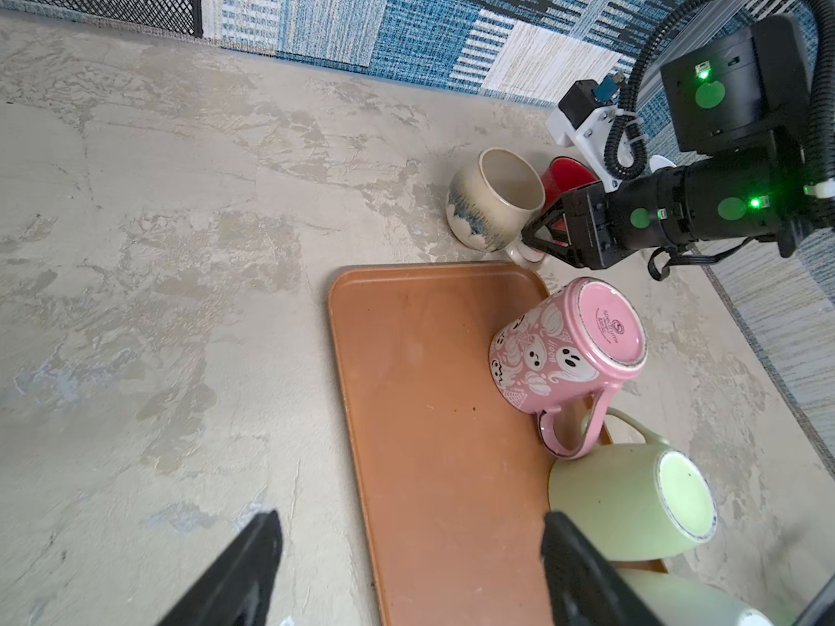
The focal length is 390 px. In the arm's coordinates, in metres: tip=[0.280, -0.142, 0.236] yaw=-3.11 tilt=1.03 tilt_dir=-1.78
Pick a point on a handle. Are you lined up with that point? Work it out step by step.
Handle: at (652, 438)
Spot straight below the gripper: (288, 509)
Offset right in the picture ≈ 0.274 m
Offset up in the picture ≈ 0.044 m
Picture right, in the arm's axes = (cos(yaw), sin(yaw)) = (cos(-3.11), sin(-3.11)) = (-1.000, -0.032)
Picture up, in the arm's axes = (-sin(yaw), cos(yaw)) = (0.032, -1.000)
Move = offset right × picture right + offset up × picture up = 0.274 × (-1.000, -0.032) + 0.044 × (0.032, -1.000) = (-0.273, -0.053) m
Goal = tip + move = (0.280, -0.142) + (-0.273, -0.053) = (0.007, -0.195) m
Length of the move = √((-0.273)² + (-0.053)²) = 0.278 m
Lined up (within 0.02 m)? 0.278 ≥ 0.02, so no
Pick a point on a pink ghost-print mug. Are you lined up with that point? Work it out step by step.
Pink ghost-print mug: at (571, 349)
Spot straight below the gripper: (288, 509)
Offset right in the picture ≈ 0.189 m
Offset up in the picture ≈ 0.101 m
Picture right, in the arm's axes = (cos(yaw), sin(yaw)) = (cos(-3.11), sin(-3.11)) = (-1.000, -0.032)
Picture up, in the arm's axes = (-sin(yaw), cos(yaw)) = (0.032, -1.000)
Move = offset right × picture right + offset up × picture up = 0.189 × (-1.000, -0.032) + 0.101 × (0.032, -1.000) = (-0.186, -0.107) m
Goal = tip + move = (0.280, -0.142) + (-0.186, -0.107) = (0.094, -0.249) m
Length of the move = √((-0.186)² + (-0.107)²) = 0.215 m
Lined up (within 0.02 m)? 0.215 ≥ 0.02, so no
